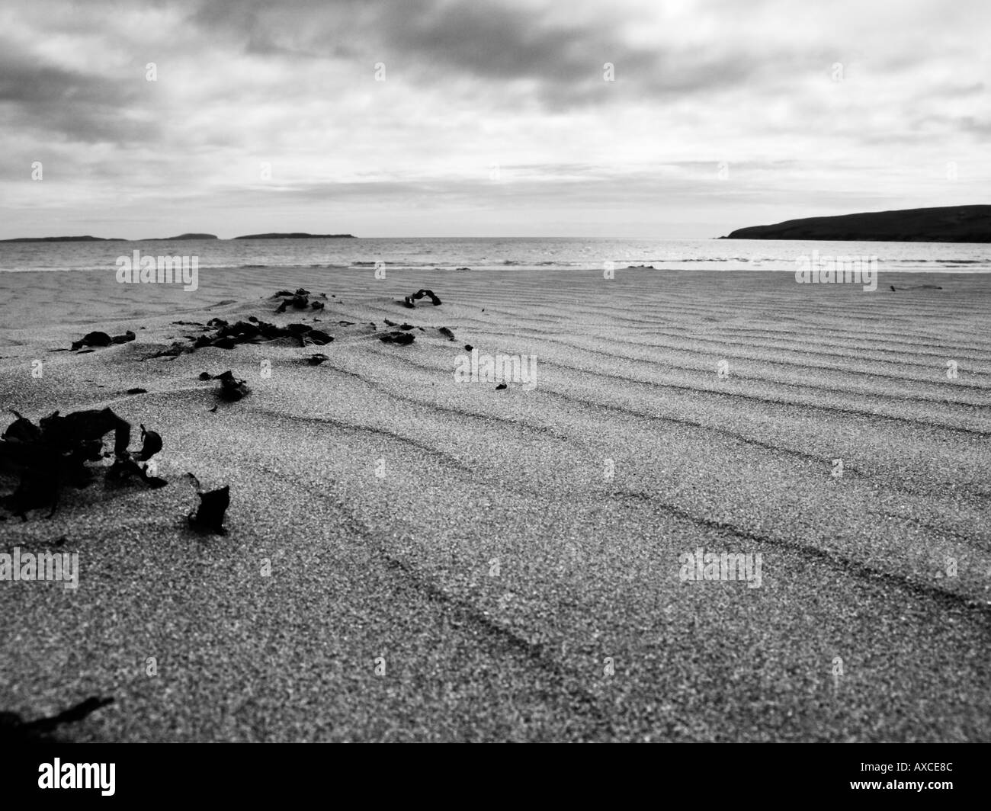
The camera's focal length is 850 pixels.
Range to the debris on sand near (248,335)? 160 cm
